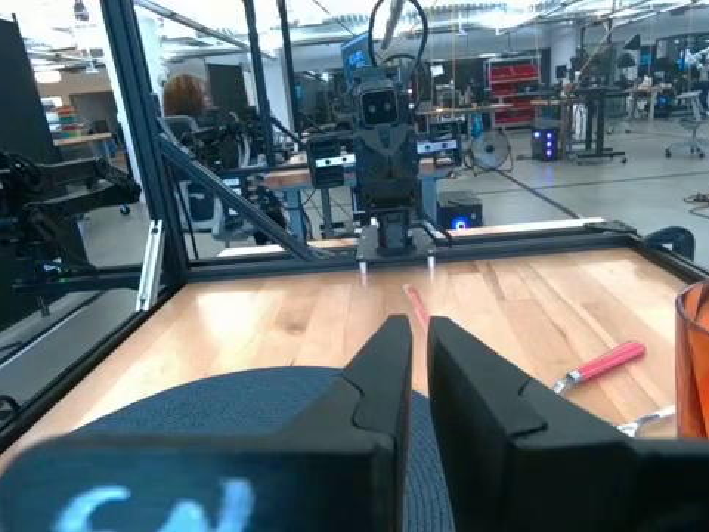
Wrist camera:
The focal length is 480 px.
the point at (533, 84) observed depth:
4.71 m
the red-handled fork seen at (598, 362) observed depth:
0.43 m
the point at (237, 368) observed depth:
0.51 m
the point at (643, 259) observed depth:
0.69 m
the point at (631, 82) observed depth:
4.56 m
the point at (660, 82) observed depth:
4.50 m
